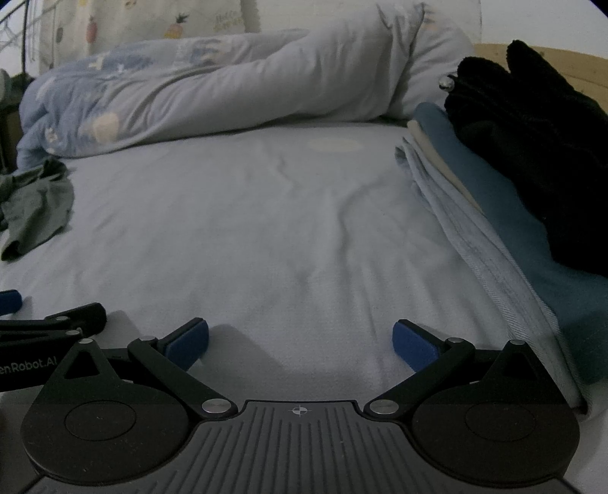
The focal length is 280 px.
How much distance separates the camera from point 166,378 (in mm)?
65

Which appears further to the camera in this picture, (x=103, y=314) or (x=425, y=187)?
(x=425, y=187)

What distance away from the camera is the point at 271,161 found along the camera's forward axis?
364 mm

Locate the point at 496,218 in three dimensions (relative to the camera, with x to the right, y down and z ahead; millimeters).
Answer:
(130, -25, 157)

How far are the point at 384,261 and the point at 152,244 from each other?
0.583 ft

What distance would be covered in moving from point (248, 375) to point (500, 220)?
176 mm

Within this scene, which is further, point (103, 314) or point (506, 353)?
point (103, 314)

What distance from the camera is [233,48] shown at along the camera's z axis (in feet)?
1.986

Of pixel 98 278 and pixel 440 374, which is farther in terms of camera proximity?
pixel 98 278

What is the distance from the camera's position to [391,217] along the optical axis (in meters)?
0.243

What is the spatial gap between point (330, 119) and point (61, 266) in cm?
57.9

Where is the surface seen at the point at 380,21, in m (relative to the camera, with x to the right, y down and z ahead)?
(0.188, -0.549, 0.480)

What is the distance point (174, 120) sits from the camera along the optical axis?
471 mm

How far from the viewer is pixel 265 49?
62.2cm

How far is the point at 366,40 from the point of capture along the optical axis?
48.4cm

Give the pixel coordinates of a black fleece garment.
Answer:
(532,144)

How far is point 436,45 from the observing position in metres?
0.495

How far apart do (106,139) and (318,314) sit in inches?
23.73
